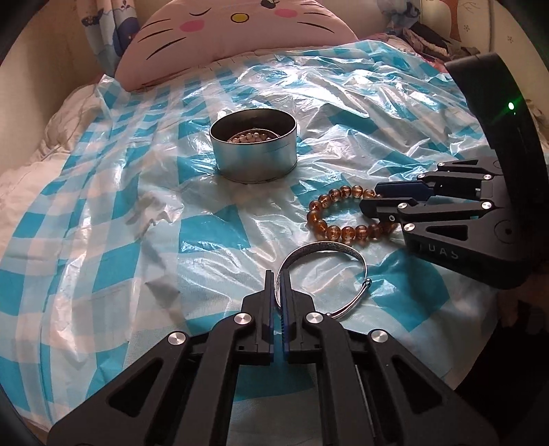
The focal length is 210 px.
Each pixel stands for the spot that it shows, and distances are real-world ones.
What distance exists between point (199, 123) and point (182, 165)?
11.8 centimetres

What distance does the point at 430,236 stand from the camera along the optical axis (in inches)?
3.45

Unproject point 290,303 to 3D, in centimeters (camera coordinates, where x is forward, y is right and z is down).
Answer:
(9.6, 0.8, 3.8)

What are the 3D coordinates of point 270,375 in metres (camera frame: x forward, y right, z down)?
(0.088, -0.001, 0.078)

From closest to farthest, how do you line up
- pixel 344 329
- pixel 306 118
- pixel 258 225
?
1. pixel 344 329
2. pixel 258 225
3. pixel 306 118

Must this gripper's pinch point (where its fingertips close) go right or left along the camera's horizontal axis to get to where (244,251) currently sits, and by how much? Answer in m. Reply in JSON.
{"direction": "left", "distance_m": 0.020}

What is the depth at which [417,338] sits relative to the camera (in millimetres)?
86

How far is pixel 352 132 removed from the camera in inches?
10.03

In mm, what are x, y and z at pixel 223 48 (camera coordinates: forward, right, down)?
(632, -201, -720)

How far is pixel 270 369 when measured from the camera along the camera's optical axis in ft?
0.293

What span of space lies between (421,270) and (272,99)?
0.351 metres

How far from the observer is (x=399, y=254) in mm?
130

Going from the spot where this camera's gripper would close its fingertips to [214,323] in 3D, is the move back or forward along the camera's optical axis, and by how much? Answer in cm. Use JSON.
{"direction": "back", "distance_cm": 2.8}

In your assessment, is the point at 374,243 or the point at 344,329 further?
the point at 374,243

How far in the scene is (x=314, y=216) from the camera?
17.1 cm

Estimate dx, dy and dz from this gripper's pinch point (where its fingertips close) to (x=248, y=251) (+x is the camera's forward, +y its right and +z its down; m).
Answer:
(0.025, -0.018, -0.014)

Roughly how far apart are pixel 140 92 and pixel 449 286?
1.000 meters

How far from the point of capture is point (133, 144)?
309 mm

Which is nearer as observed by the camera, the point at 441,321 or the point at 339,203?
the point at 441,321

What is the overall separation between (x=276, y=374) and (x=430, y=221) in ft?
0.402

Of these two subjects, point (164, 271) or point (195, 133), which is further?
point (195, 133)

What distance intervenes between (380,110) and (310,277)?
291 millimetres

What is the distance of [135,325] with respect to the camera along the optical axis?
0.106 m

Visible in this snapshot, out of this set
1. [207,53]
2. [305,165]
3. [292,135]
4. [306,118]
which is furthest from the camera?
[207,53]

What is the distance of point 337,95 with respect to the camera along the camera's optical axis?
311 mm

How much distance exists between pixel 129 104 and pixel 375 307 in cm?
83.2

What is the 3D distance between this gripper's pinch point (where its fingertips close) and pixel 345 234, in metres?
0.066
